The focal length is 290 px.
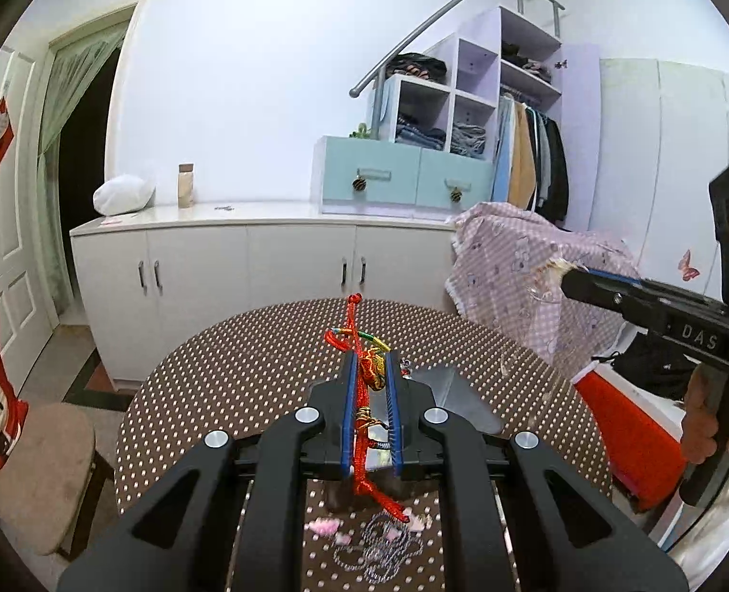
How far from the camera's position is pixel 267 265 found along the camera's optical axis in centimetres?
95.9

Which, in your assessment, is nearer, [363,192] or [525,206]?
[363,192]

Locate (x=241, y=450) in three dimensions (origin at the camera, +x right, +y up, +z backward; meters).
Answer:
(-0.036, -0.045, -0.072)

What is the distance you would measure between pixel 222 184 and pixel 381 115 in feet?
2.544

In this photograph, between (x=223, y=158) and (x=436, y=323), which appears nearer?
(x=436, y=323)

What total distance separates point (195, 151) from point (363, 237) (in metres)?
0.916

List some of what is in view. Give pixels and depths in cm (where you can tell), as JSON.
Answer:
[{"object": "table", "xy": [218, 373], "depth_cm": 31.6}, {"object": "shiny silvery chain", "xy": [379, 548]}]

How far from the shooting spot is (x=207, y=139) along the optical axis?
3.550ft

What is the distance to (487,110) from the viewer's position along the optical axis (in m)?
1.058

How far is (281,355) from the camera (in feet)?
1.207

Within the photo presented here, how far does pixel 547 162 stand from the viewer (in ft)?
3.595

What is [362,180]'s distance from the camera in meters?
1.000

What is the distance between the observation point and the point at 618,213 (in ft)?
3.219

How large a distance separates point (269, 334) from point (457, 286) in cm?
90.3

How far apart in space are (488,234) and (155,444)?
1113mm

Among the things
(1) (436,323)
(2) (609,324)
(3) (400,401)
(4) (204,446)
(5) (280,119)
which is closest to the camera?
(4) (204,446)

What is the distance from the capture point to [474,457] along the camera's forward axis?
6.2 centimetres

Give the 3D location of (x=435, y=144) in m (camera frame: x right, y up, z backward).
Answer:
(0.283, 0.603, -1.047)
